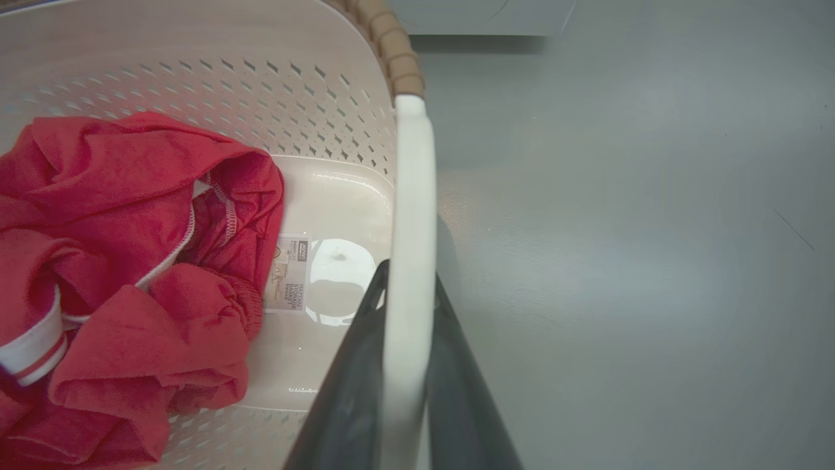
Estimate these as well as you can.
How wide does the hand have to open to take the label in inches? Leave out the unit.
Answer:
1.0
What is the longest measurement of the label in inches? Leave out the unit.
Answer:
2.0
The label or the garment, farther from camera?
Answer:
label
